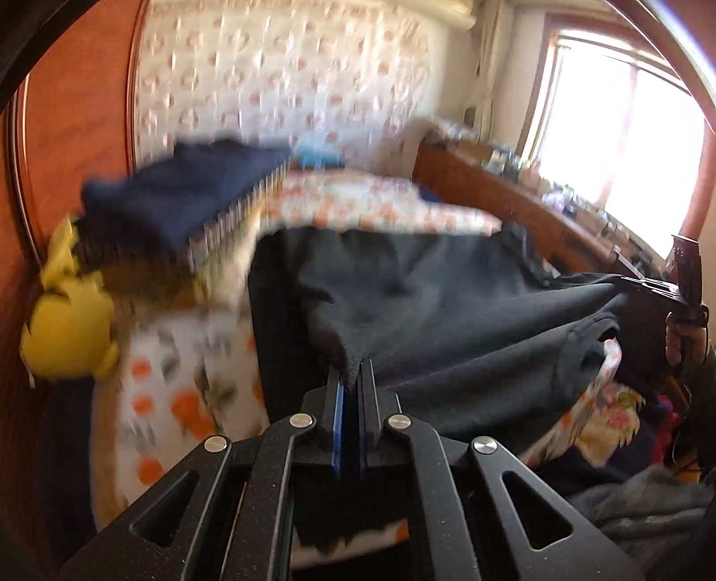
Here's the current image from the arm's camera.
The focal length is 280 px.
From the lens, the point at (x=456, y=461) is about 0.06 m away.
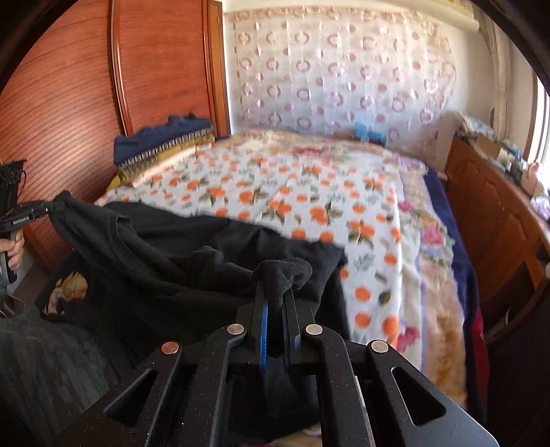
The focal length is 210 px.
From the lens, the point at (x=337, y=354) is about 0.06 m away.
